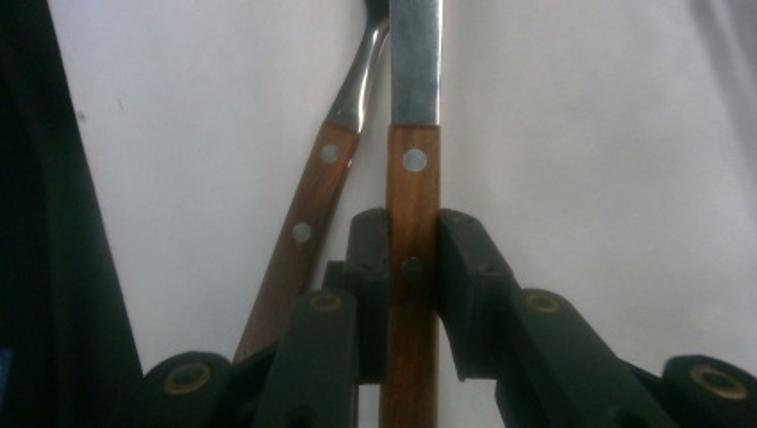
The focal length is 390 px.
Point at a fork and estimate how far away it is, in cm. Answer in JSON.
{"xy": [307, 209], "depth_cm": 12.9}
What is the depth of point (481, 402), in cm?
12.7
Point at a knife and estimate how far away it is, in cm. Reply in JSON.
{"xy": [415, 205], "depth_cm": 8.5}
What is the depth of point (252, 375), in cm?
6.0
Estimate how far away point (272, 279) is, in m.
0.127
